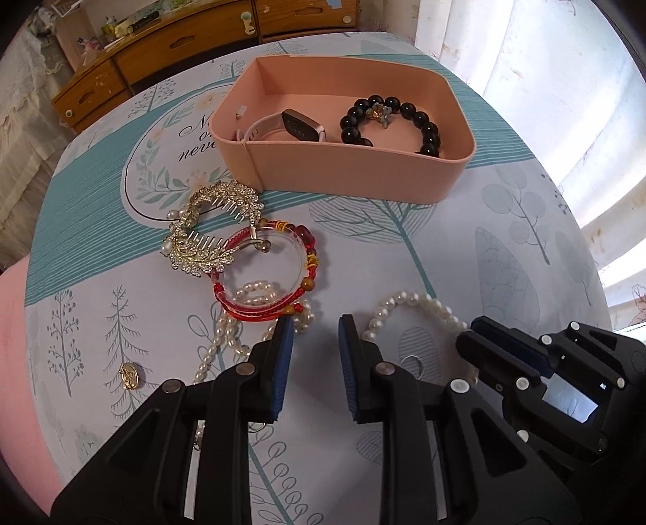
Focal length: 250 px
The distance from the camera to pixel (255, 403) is 67mm.
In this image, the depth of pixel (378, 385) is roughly 72mm.
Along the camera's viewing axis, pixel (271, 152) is 131mm out.
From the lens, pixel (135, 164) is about 196mm away.
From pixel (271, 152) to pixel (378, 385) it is 126mm.
